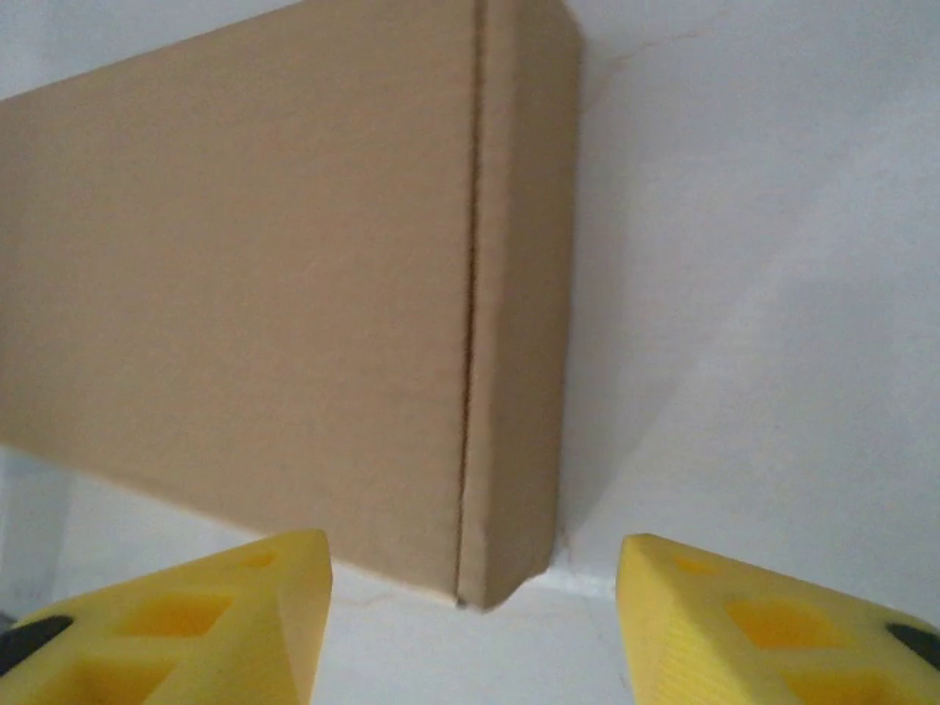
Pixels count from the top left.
1. Work out how far left or right the cardboard near (285, 226) is from the claw. Tell me briefly.
I'd say 5.6 cm left.
2. Quick check: fingertips to the cardboard near (285, 226), along the approach axis, how far? Tell me briefly.
9.9 cm ahead.
3. Up or down in my own frame, to aim at the cardboard near (285, 226)? Tell me briefly.
Camera frame says up.
